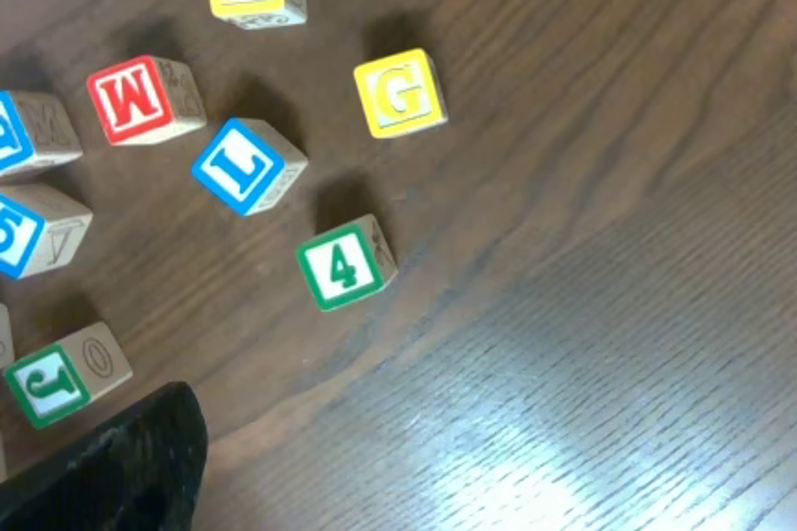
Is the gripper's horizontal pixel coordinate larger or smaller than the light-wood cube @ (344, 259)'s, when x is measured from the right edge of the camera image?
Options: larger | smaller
smaller
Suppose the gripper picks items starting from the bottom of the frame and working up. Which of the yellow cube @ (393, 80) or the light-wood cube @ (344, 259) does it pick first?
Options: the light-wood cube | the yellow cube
the light-wood cube
